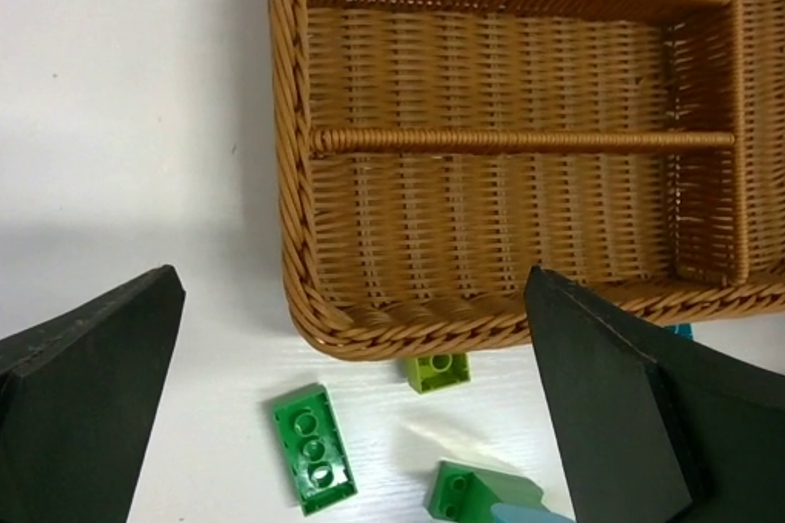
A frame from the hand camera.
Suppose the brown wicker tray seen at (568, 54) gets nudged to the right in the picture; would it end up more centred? No.
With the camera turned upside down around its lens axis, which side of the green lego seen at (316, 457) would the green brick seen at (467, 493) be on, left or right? Left.
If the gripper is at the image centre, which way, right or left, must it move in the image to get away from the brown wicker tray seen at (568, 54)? Left.
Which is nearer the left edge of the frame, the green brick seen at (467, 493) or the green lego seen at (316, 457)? The green lego.
